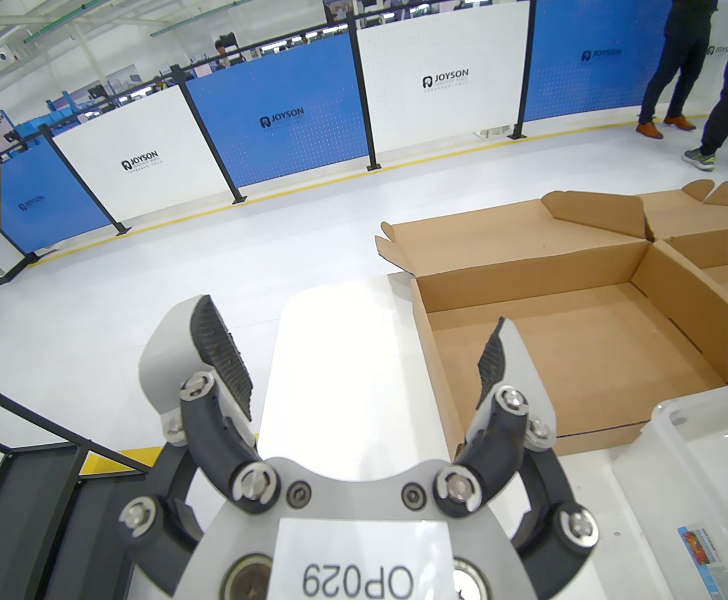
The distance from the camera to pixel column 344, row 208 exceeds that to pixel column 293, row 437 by 1.88 metres.
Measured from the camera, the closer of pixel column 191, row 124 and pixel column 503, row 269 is pixel column 503, row 269.
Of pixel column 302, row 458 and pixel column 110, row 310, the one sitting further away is pixel column 110, row 310.
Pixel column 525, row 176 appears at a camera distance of 1.97 metres.
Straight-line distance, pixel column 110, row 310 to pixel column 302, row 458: 2.23 metres.
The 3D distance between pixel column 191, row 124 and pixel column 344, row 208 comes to 1.52 metres.
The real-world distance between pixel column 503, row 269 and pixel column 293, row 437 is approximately 0.34 metres.
